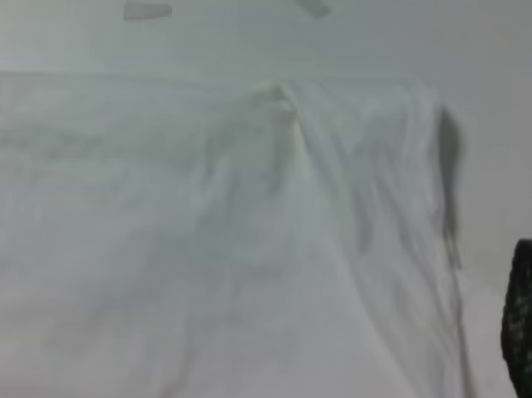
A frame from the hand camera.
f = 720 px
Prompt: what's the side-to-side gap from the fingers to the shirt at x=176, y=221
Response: Maybe 1.6 cm left.

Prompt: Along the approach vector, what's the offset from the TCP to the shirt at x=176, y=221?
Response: 25.4 cm along the approach axis.

